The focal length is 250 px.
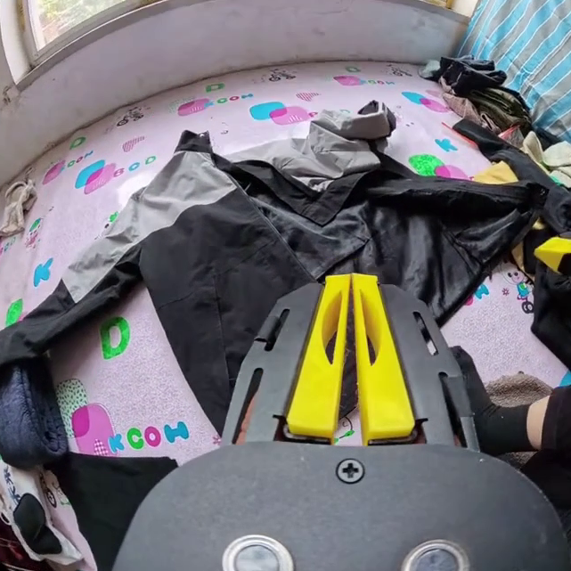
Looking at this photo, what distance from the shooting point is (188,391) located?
19.06 inches

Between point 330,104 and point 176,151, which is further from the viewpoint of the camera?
point 330,104

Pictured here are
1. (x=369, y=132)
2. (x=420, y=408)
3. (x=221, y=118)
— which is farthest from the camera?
(x=221, y=118)

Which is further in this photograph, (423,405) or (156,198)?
(156,198)

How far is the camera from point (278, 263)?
563 mm

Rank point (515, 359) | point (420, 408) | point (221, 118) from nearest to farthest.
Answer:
point (420, 408) → point (515, 359) → point (221, 118)

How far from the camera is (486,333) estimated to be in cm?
46.7

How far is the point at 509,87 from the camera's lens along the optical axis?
69.7 centimetres

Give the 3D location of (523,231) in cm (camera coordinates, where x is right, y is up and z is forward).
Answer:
(67.4, 16.1, 49.0)

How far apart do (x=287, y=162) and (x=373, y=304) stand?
67.2 centimetres

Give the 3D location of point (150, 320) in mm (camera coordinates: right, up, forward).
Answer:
(-319, -80, 553)

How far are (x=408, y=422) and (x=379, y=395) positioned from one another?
0.012m

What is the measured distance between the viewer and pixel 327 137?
0.627 metres

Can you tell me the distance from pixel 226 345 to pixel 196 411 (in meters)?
0.154

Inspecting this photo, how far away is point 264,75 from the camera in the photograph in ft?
3.531

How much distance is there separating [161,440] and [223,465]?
1.777 feet

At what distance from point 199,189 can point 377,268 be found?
0.506m

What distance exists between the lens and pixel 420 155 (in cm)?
73.4

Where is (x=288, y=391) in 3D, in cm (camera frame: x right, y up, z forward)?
(0.0, -3.2, 7.2)

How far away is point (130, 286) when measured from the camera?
57.5cm

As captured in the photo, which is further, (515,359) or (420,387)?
(515,359)

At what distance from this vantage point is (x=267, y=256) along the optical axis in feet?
1.863

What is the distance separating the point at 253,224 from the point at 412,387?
56.5 cm
